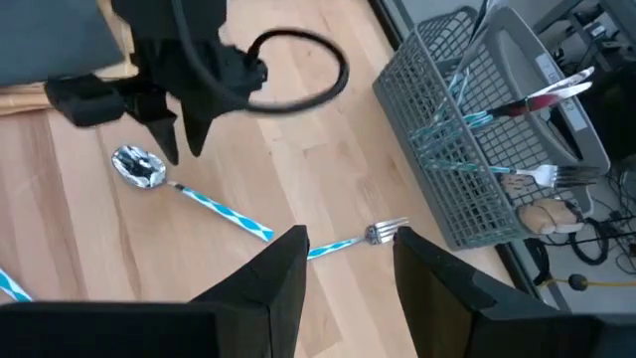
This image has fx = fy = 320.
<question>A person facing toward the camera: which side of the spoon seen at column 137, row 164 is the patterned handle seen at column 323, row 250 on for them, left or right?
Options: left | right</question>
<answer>left</answer>
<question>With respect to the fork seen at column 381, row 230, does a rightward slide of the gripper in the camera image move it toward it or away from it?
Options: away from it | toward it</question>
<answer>toward it</answer>
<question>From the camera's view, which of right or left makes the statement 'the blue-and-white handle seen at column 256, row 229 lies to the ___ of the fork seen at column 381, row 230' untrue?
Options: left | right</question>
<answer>right</answer>
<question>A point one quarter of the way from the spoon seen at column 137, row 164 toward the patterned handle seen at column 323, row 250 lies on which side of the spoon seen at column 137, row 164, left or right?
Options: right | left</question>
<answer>right</answer>
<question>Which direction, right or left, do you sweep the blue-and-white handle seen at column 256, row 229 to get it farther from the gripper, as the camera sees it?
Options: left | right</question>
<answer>left</answer>
